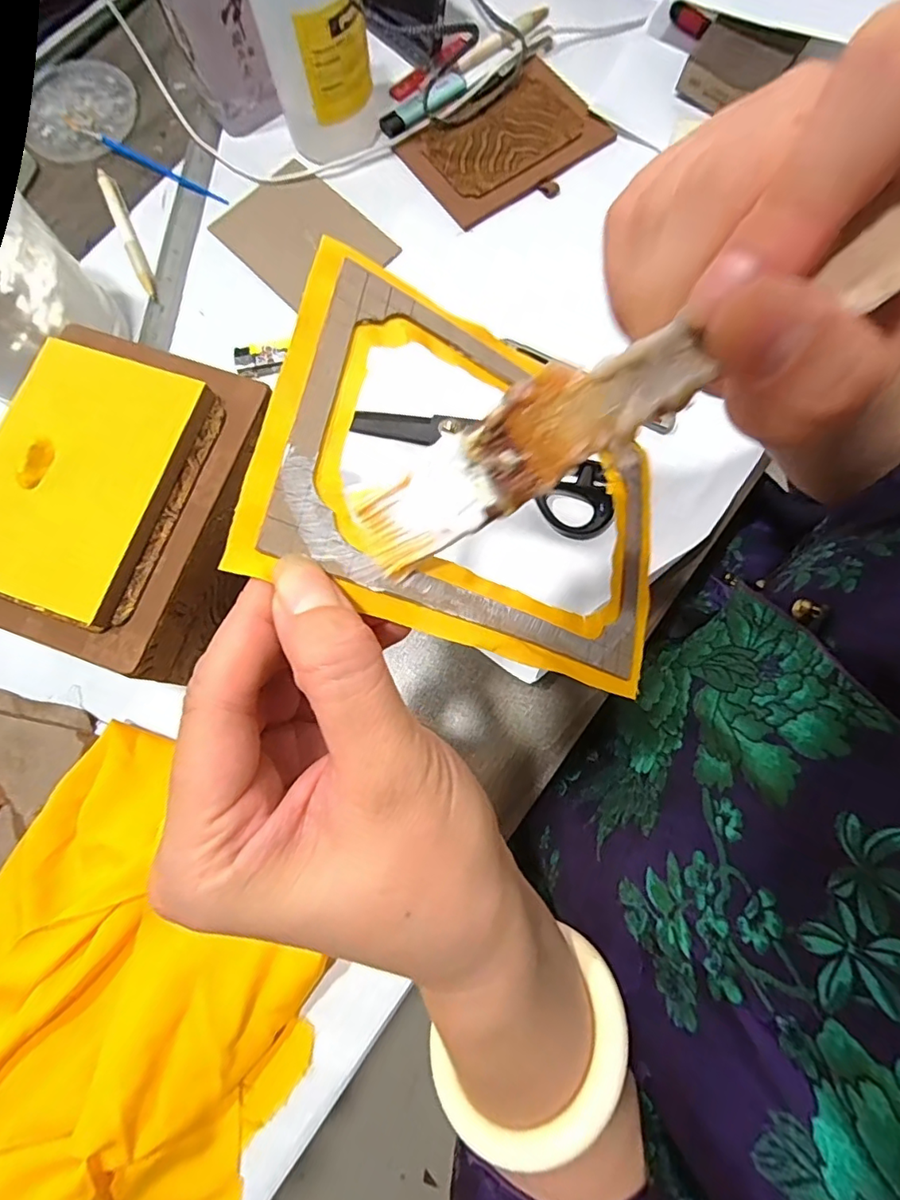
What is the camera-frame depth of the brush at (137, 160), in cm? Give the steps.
Opposite edges: (66, 122), (227, 203)
Real size parallel to the image plane ≈ 15.4 cm
Size in pixels = sqrt((227 - 66)^2 + (203 - 122)^2) = 180 px
Focal length ≈ 550 px
Depth = focal length * real size / size in pixels = 550 * 15.4 / 180 = 47.1 cm
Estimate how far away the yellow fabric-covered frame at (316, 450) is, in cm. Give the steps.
Opposite edges: (260, 432), (650, 557)
Real size parallel to the image plane ≈ 13.5 cm
Size in pixels = sqrt((650 - 260)^2 + (557 - 432)^2) = 410 px
Depth = focal length * real size / size in pixels = 550 * 13.5 / 410 = 18.1 cm
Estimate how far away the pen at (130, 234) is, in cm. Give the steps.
Opposite edges: (101, 168), (154, 300)
Real size parallel to the image plane ≈ 11.7 cm
Size in pixels = sqrt((154 - 101)^2 + (300 - 168)^2) = 142 px
Depth = focal length * real size / size in pixels = 550 * 11.7 / 142 = 45.3 cm
